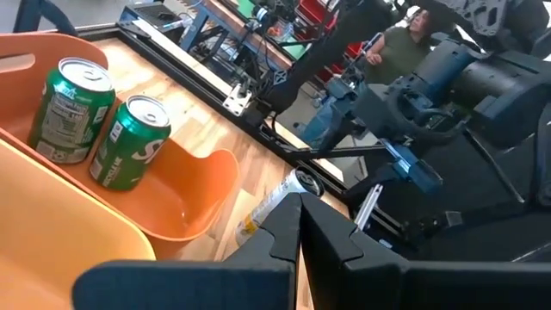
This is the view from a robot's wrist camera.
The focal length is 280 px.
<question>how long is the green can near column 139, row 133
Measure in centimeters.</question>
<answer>Around 12.5 cm, longest side.</answer>
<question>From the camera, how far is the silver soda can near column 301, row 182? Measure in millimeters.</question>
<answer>I'd say 385 mm.</answer>
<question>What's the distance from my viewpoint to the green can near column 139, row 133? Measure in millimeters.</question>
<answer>Looks like 312 mm.</answer>
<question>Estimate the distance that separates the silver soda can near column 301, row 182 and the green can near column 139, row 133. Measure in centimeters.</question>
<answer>approx 21.2 cm</answer>
